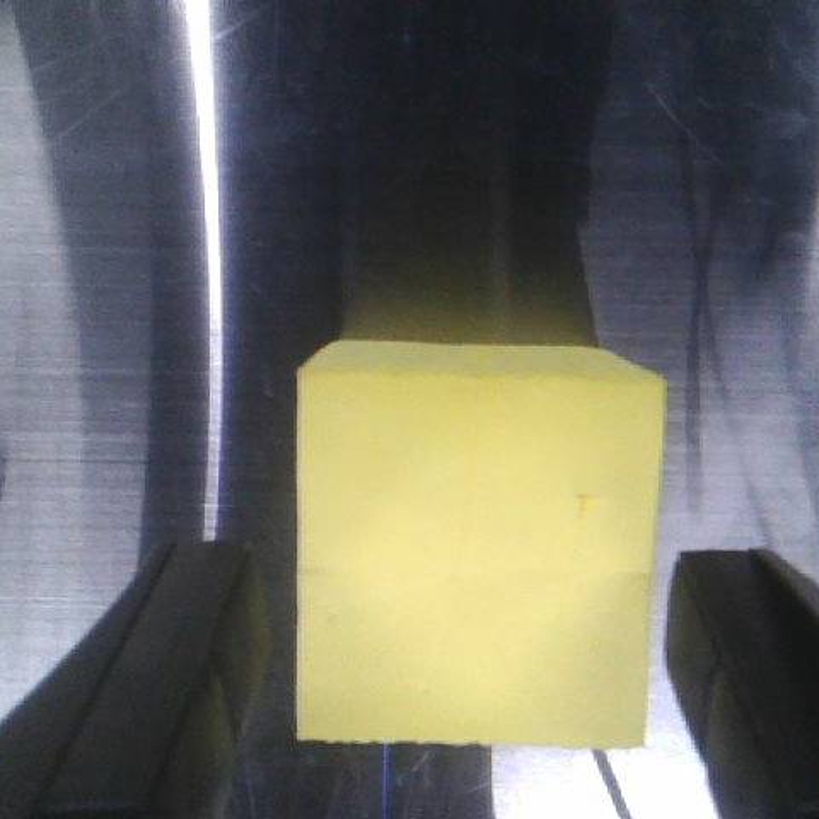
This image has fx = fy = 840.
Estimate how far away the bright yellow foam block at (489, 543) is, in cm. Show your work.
Actual span: about 6.0 cm
Opposite edges: (301, 539), (653, 548)
Apparent span = sqrt((653 - 301)^2 + (548 - 539)^2) = 352 px
Depth = focal length * actual span / apparent span = 840 * 6.0 / 352 = 14.3 cm
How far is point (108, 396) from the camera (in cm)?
20.2
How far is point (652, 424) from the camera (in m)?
0.140
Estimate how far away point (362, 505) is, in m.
0.143
